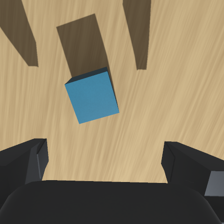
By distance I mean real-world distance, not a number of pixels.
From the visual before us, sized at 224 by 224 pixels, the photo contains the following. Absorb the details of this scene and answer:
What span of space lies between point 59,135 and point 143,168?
88 millimetres

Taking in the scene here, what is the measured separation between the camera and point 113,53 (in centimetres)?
15.2

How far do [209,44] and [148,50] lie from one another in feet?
0.155

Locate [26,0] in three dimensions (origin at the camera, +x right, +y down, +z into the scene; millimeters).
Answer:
(-64, -83, 136)

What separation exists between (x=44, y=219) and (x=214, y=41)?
0.538ft

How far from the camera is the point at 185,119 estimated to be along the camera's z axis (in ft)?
0.567

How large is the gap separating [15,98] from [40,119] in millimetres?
28

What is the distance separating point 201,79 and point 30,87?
0.145 metres

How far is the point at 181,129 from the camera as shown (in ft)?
0.576

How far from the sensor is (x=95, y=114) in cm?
13.5

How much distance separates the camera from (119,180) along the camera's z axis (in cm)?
19.2

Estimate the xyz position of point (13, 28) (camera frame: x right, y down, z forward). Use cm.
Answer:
(-7.7, -6.5, 14.2)

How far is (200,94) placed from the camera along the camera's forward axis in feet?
0.544

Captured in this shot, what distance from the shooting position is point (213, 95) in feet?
0.546

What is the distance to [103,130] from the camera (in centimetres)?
17.3

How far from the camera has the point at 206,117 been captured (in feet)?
0.567

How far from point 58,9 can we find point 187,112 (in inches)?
5.32

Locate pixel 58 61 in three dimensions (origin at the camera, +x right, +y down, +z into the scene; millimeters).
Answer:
(-43, -41, 152)
